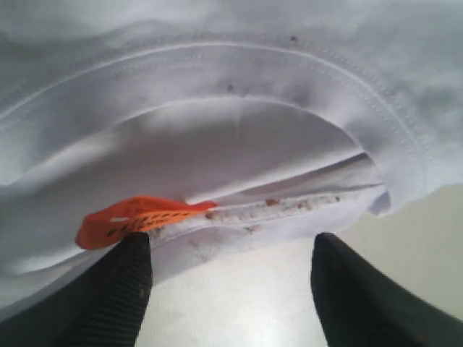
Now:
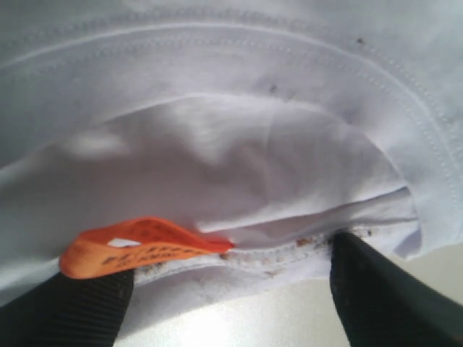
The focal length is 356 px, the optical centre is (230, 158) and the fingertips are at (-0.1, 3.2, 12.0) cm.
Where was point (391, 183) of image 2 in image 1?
[348, 150]
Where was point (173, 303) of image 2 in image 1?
[175, 264]
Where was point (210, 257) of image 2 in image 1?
[198, 219]
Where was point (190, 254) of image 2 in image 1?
[179, 217]
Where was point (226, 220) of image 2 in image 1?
[207, 191]
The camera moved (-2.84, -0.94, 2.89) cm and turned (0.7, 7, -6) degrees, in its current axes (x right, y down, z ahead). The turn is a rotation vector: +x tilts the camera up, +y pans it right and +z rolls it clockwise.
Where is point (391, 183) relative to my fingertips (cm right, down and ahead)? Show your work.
Same point in image 1: (348, 150)
Lens distortion: small
With the camera's turn undone = (348, 150) rotated by (-0.7, -7, 6) degrees = (301, 164)
Parallax in x = 301 - 391 = -90 px
Pixels from centre = 301 - 230 = 71 px
Depth = (focal length * move right - pixels from centre * move ahead) / parallax = (356 * (-2.84) - 71 * 2.89) / (-90) = (-1011.04 - 205.19) / (-90) = -1216.23 / (-90) = 13.5 cm
Right of the camera = (x - centre x) * depth / focal length = (391 - 230) * 13.5 / 356 = 6.1 cm
Down from the camera = (y - centre y) * depth / focal length = (183 - 158) * 13.5 / 356 = 0.9 cm
Offset = (right, down, depth) - fingertips = (6.1, 0.9, 13.5) - (-0.1, 3.2, 12.0) = (6.2, -2.3, 1.5) cm
Would the fingertips close on that exact spot? no
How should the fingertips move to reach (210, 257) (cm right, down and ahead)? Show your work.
Same point in image 1: (198, 219)
Lens distortion: small
With the camera's turn undone = (198, 219) rotated by (-0.7, -7, 6) degrees = (147, 219)
Parallax in x = 147 - 210 = -63 px
Pixels from centre = 147 - 230 = -83 px
Depth = (focal length * move right - pixels from centre * move ahead) / parallax = (356 * (-2.84) - (-83) * 2.89) / (-63) = (-1011.04 - (-239.87)) / (-63) = -771.17 / (-63) = 12.2 cm
Right of the camera = (x - centre x) * depth / focal length = (210 - 230) * 12.2 / 356 = -0.7 cm
Down from the camera = (y - centre y) * depth / focal length = (257 - 158) * 12.2 / 356 = 3.4 cm
Offset = (right, down, depth) - fingertips = (-0.7, 3.4, 12.2) - (-0.1, 3.2, 12.0) = (-0.6, 0.2, 0.2) cm
Would the fingertips close on that exact spot? yes
